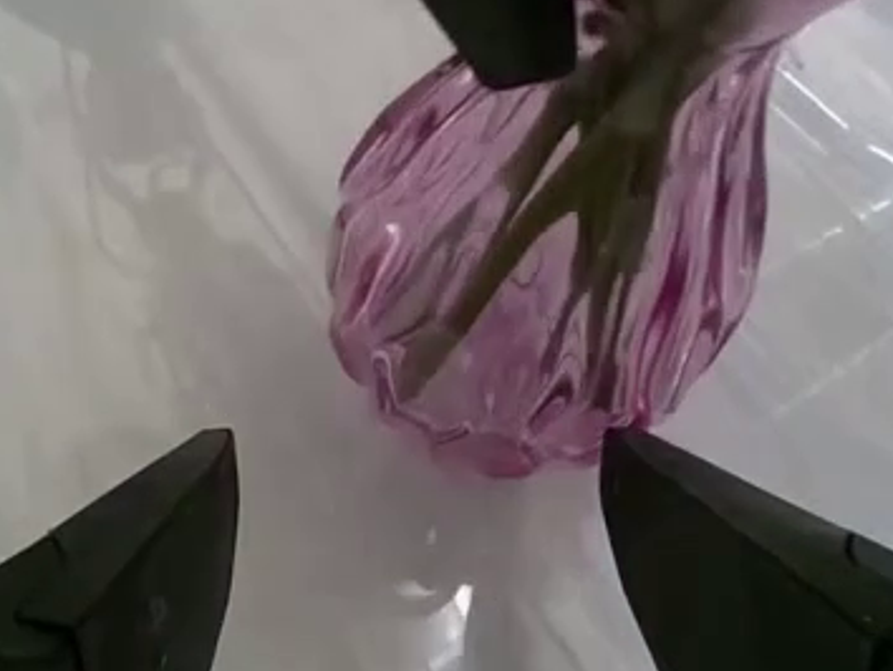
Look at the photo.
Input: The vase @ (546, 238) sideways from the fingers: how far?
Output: Approximately 0.014m to the right.
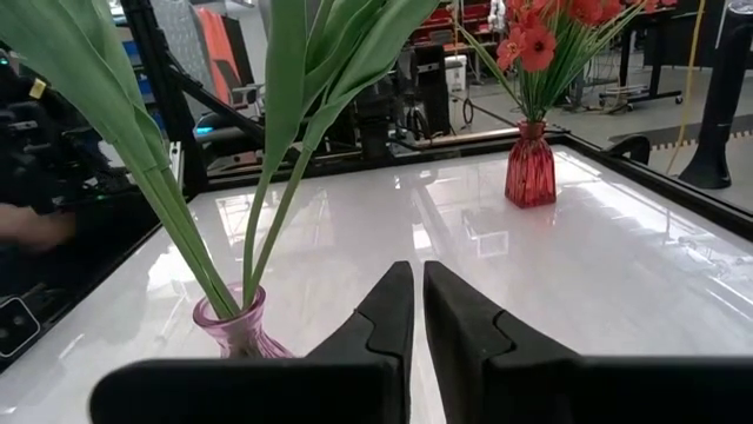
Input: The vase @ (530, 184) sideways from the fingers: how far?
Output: Approximately 0.177m to the right.
